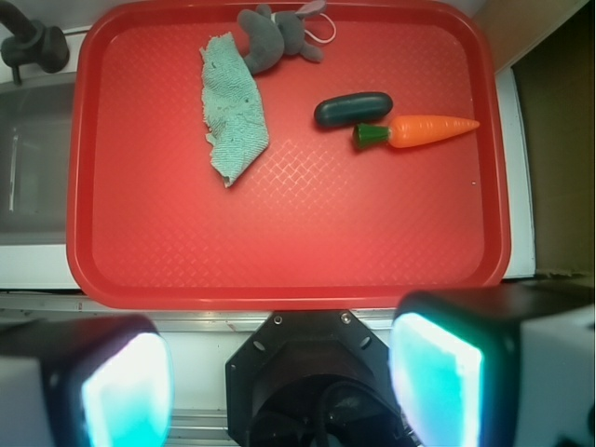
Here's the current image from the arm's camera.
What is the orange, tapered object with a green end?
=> A toy carrot
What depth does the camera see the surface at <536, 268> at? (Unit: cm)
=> 30.3 cm
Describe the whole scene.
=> A red tray holds a few items: a gray plush toy, a piece of teal cloth, a dark green vegetable-like object and a toy carrot. A gray sink basin with a dark faucet is at the left, and a brown surface is at the right. Gripper parts with bright cyan-white glowing areas are visible at the bottom.
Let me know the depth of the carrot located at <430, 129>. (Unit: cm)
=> 28.2 cm
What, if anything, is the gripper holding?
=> Nothing
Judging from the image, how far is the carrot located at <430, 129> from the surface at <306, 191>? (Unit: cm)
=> 13.0 cm
